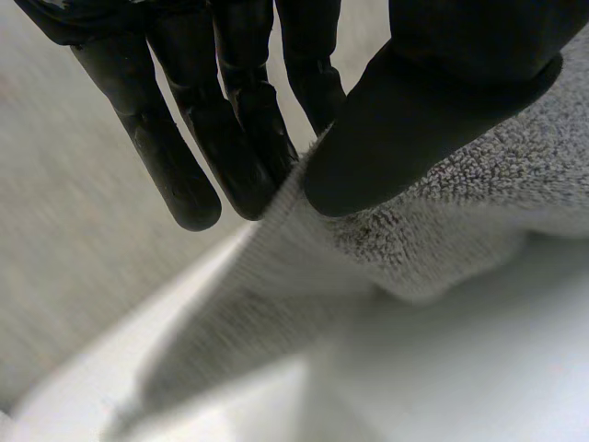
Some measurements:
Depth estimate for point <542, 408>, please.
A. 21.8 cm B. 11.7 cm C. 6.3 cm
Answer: A
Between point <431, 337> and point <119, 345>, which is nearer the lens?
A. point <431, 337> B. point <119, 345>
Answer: A
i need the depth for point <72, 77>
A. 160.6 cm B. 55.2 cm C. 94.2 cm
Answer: B
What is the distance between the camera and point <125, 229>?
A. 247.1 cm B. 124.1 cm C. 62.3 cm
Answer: C
